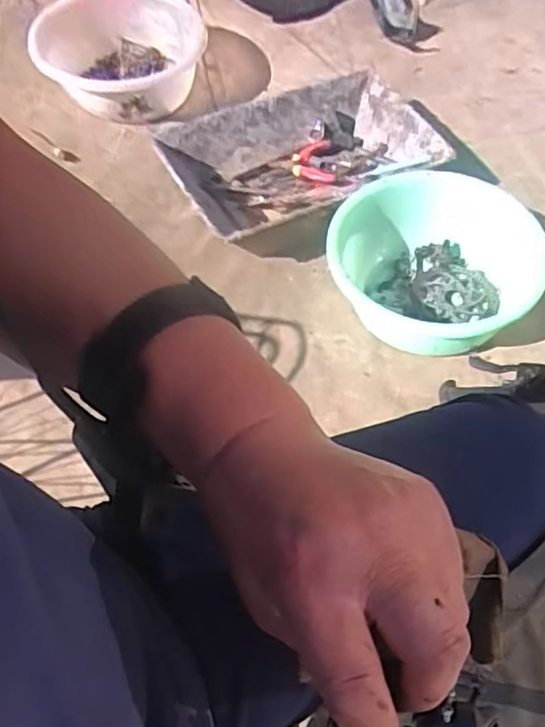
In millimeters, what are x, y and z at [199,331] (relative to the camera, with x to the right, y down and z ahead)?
(-31, -10, 292)

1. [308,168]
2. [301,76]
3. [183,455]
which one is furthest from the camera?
[301,76]

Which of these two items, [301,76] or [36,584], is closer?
[36,584]

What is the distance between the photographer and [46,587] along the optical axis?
0.22 m

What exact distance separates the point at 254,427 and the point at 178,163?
109.4 cm

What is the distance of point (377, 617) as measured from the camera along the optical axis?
19.0 centimetres

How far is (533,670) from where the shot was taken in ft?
2.26

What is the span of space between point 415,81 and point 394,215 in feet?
1.42

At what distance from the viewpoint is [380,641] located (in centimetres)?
19.2

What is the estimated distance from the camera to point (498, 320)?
876 millimetres

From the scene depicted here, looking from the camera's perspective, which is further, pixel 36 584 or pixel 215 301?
pixel 215 301

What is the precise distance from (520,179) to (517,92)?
23.0cm

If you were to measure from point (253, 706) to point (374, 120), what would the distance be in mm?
1211

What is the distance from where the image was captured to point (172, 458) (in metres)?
0.28

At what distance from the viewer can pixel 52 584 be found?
0.747ft

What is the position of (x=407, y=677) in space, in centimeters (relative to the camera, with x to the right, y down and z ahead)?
(4.7, 11.0, 18.8)

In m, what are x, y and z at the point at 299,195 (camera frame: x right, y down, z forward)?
(0.063, -0.302, 1.273)

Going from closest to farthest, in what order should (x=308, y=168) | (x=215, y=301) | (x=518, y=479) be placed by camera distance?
1. (x=215, y=301)
2. (x=518, y=479)
3. (x=308, y=168)

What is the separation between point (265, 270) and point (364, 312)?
0.26 meters

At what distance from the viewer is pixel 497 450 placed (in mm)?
398

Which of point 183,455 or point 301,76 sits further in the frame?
point 301,76

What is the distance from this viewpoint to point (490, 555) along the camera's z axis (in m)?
0.30

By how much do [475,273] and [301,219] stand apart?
1.044ft
